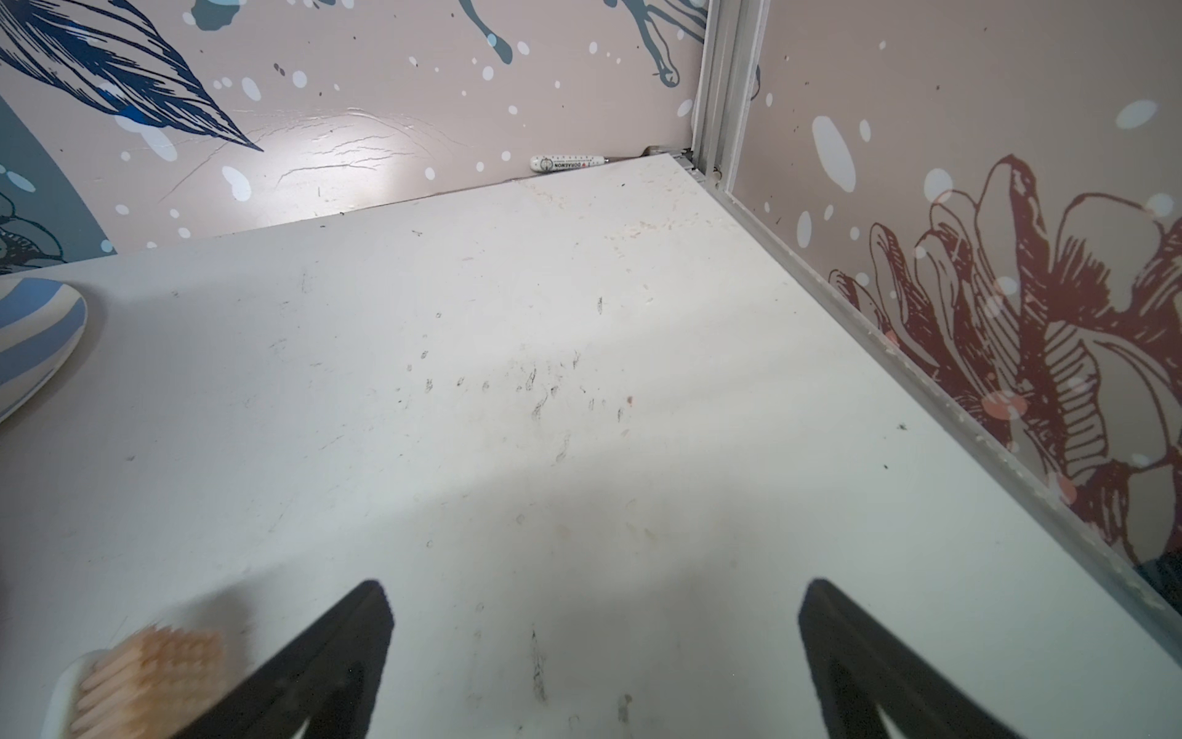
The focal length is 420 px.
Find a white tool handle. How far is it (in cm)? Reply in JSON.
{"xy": [551, 162], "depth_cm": 45.4}
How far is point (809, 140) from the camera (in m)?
0.349
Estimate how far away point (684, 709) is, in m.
0.145
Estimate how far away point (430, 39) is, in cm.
36.6
